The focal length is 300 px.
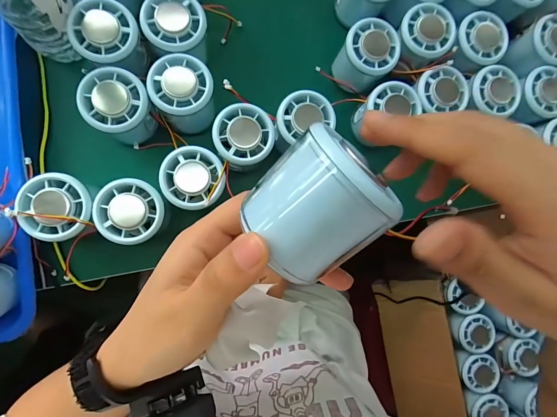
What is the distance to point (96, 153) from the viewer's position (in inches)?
12.22

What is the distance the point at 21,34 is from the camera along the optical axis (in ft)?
0.930

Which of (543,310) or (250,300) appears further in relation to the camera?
(250,300)

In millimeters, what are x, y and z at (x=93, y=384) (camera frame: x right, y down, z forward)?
(-101, 97, 166)

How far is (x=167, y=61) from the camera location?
0.899 feet

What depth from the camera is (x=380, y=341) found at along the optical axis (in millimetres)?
521

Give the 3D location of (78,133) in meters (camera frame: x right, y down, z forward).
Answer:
(-0.202, -0.076, 0.307)

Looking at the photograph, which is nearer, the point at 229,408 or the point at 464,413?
the point at 229,408

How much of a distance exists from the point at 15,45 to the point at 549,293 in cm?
42.8

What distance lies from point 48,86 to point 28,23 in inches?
2.17

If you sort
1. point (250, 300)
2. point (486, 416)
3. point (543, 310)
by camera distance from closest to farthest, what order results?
point (543, 310) → point (250, 300) → point (486, 416)

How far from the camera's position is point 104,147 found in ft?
1.021

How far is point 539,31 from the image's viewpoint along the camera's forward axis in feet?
1.119

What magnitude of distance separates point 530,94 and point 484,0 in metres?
0.116

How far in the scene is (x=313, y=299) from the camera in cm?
47.6

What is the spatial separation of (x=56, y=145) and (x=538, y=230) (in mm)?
380

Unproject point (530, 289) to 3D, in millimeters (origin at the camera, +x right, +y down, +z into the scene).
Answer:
(96, 31, 116)

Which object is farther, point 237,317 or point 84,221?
point 84,221

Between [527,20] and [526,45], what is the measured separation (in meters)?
0.032

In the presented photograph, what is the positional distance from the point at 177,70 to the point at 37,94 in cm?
15.4

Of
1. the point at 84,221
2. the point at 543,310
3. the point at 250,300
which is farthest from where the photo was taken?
the point at 84,221

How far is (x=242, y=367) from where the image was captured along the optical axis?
0.330 meters

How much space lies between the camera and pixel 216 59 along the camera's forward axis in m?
0.343
